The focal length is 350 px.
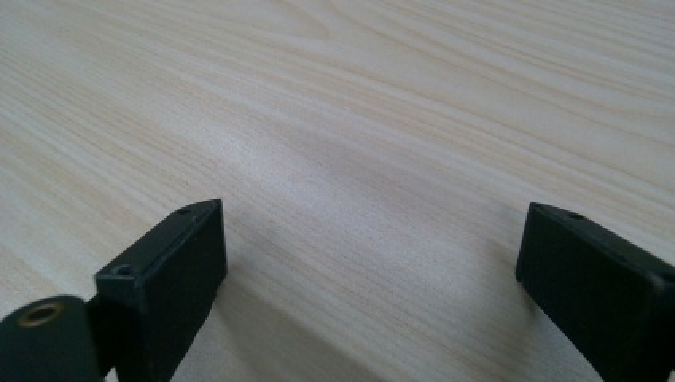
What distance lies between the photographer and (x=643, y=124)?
127mm

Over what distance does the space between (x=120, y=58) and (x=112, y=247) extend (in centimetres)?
8.6

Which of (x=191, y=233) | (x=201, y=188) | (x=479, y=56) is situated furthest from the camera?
(x=479, y=56)

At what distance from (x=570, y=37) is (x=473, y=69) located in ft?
0.163

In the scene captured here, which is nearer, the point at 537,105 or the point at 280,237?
the point at 280,237

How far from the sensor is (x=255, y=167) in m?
0.119

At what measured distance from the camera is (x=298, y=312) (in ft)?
0.321

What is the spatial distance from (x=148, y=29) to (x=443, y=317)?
0.167 meters

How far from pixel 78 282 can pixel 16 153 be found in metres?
0.060

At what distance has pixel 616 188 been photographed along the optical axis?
11.5 centimetres

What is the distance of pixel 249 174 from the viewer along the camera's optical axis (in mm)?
118

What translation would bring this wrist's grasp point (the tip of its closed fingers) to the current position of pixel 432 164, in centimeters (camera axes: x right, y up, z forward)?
(2.4, 1.6, 0.7)

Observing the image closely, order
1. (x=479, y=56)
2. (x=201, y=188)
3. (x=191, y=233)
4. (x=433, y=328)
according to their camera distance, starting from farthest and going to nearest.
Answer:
(x=479, y=56) > (x=201, y=188) > (x=433, y=328) > (x=191, y=233)

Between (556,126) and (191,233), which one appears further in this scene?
(556,126)

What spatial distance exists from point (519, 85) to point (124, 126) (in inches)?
6.01

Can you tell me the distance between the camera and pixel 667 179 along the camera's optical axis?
4.56 inches

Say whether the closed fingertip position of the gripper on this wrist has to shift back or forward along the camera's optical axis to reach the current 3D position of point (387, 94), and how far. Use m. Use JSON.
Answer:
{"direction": "forward", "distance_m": 0.022}

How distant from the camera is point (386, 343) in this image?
0.308 ft

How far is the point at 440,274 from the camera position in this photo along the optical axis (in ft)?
0.336

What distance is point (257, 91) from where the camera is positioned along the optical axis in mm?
136

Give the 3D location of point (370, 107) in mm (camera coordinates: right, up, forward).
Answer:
(13, 32, 132)

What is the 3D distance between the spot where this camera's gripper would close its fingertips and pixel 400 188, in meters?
0.015

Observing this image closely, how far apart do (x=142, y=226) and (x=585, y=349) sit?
0.120 metres

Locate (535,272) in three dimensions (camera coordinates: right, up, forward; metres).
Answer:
(0.046, -0.019, 0.080)

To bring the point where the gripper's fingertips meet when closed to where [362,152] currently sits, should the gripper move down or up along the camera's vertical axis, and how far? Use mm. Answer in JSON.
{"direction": "up", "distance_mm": 20}

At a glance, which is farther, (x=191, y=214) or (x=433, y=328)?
(x=433, y=328)

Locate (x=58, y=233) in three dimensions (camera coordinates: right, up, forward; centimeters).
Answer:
(-8.9, -1.4, 10.9)
